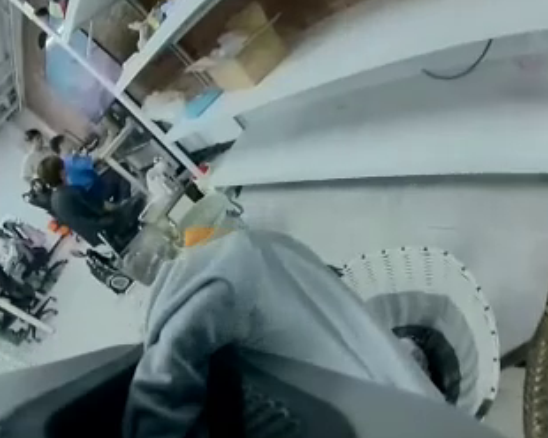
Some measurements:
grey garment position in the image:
(287, 302)
